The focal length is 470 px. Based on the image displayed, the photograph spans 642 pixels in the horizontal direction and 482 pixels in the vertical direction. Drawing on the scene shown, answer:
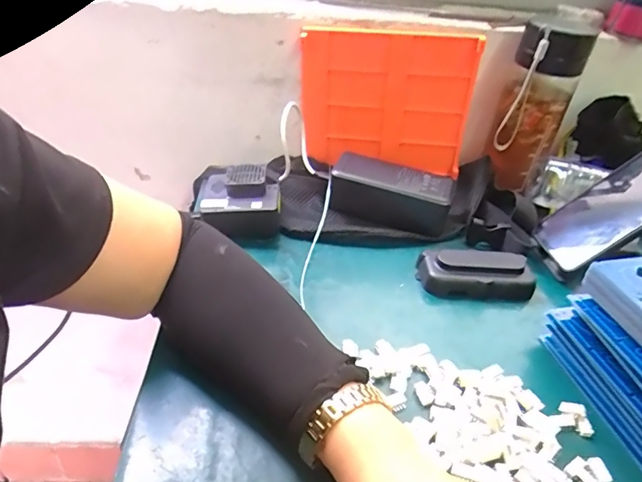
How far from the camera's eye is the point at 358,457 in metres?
0.24

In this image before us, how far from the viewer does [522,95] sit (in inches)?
20.40

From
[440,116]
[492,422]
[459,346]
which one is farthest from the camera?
[440,116]

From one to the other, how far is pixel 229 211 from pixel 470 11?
39.3 centimetres

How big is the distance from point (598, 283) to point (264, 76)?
39.9 centimetres

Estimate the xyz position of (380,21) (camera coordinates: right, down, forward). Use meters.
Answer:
(0.066, -0.243, 0.523)

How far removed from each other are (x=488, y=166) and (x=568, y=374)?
0.952 ft

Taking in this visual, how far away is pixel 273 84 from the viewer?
550 mm

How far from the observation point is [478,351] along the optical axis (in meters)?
0.39

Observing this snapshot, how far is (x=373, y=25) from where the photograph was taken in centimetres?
52.3

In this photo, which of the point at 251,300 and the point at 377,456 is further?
the point at 251,300

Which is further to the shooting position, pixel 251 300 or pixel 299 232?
pixel 299 232

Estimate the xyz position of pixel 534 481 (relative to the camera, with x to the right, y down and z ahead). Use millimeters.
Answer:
(136, 153, 300)

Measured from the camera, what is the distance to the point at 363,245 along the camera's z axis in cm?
50.3

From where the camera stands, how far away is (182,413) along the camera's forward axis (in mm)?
328

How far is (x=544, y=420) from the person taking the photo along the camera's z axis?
33.6cm

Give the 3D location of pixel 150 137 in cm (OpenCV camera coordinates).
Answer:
(-21.0, -12.7, 57.9)

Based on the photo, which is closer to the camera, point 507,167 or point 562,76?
point 562,76

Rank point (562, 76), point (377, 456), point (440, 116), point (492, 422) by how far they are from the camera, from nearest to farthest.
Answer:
point (377, 456)
point (492, 422)
point (562, 76)
point (440, 116)

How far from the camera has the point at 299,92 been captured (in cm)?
55.5

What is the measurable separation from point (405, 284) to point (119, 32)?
41.2cm

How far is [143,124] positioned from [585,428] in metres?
0.54

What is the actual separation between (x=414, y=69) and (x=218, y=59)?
0.22 meters
